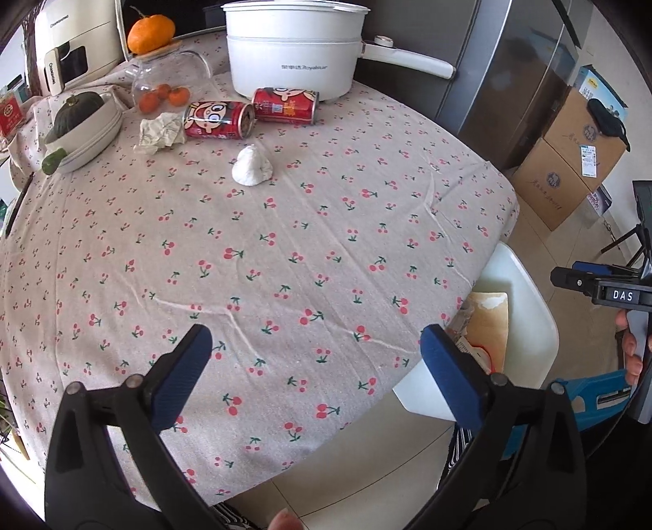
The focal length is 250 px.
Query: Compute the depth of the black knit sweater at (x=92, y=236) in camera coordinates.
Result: No black knit sweater in view.
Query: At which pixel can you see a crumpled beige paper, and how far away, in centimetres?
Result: (x=159, y=133), 25.0cm
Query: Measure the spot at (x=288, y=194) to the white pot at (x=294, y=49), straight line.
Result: 21.3cm.
